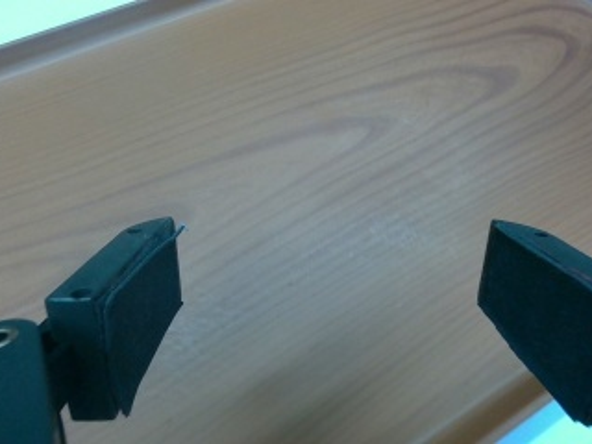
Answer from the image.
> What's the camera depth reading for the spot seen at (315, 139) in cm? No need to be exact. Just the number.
19
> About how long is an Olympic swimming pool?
An Olympic swimming pool is 50 metres long.
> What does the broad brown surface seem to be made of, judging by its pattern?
Wood or wood-effect laminate
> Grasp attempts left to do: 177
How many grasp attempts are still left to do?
There are 177 grasp attempts left to do.
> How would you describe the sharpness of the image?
Soft and slightly blurry
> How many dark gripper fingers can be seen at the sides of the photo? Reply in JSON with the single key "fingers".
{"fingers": 2}
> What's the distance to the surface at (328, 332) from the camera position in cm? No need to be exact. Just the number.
14
